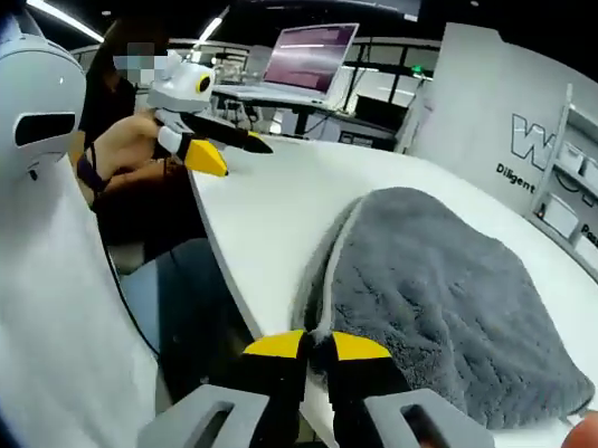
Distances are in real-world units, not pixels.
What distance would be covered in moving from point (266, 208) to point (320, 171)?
212 mm

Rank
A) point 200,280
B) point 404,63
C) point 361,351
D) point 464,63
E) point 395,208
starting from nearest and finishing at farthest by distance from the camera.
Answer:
point 361,351 < point 395,208 < point 200,280 < point 464,63 < point 404,63

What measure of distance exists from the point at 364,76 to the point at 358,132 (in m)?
2.52

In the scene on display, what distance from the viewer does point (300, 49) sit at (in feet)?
1.92

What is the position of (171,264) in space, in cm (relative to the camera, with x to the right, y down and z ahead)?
(-27.0, 8.5, 44.3)

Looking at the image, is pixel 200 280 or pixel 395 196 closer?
pixel 395 196

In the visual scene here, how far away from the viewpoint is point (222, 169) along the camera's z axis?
203 mm

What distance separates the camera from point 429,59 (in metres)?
2.69

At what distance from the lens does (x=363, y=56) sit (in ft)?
12.40

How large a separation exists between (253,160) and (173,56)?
252 millimetres

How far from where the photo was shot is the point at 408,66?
10.026 ft

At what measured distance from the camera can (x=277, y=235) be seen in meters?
0.23

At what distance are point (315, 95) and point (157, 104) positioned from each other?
0.44 meters

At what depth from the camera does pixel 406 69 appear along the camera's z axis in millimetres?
3105

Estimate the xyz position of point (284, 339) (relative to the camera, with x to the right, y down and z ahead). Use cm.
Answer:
(-0.7, 5.1, 9.6)

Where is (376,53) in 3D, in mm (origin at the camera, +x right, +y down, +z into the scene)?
(1450, -3315, 3504)

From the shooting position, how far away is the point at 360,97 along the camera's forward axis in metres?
3.76

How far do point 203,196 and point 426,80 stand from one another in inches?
115.90

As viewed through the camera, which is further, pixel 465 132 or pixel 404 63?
pixel 404 63

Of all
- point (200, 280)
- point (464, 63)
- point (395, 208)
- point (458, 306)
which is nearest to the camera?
point (458, 306)

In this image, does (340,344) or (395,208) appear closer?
(340,344)

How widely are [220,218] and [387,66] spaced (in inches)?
181.42

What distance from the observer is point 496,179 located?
191.3cm
